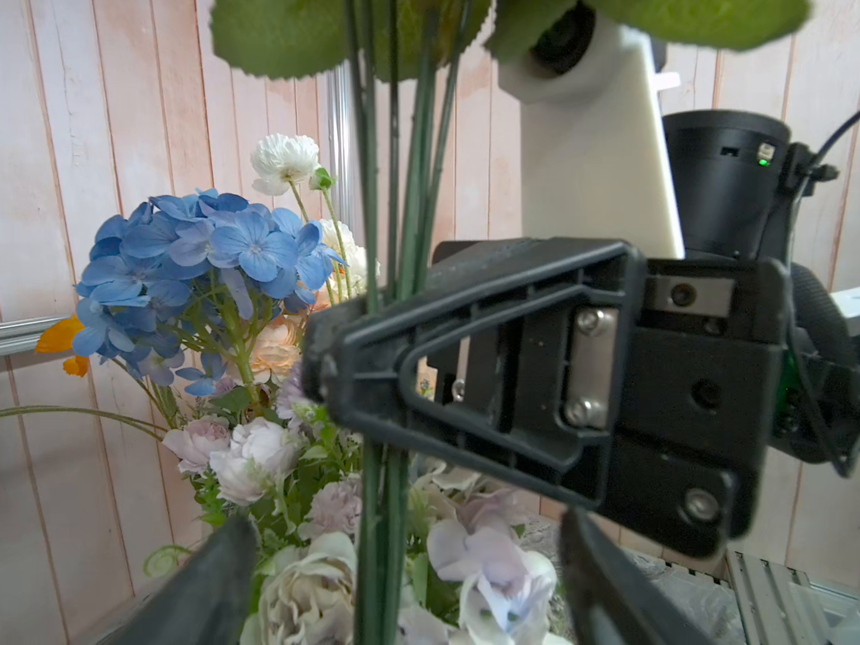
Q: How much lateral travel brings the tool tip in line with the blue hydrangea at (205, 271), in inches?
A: 4.2 to the left
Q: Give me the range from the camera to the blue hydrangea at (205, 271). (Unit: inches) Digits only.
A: 8.6
